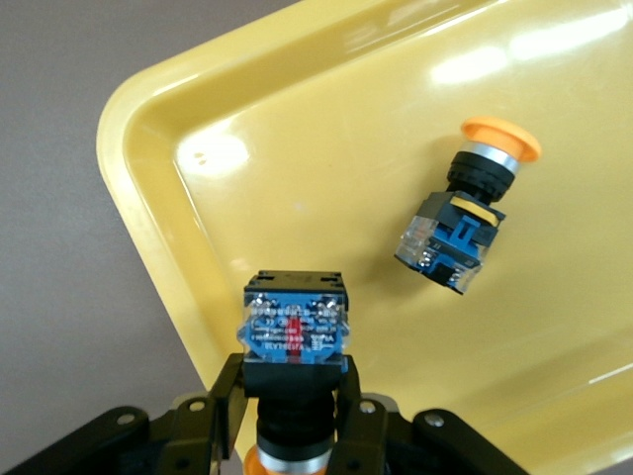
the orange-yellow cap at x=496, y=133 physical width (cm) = 1.2
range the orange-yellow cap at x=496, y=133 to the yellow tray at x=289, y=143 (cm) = 9.9
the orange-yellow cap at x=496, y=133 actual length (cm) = 3.6
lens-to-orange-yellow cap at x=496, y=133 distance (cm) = 17.0
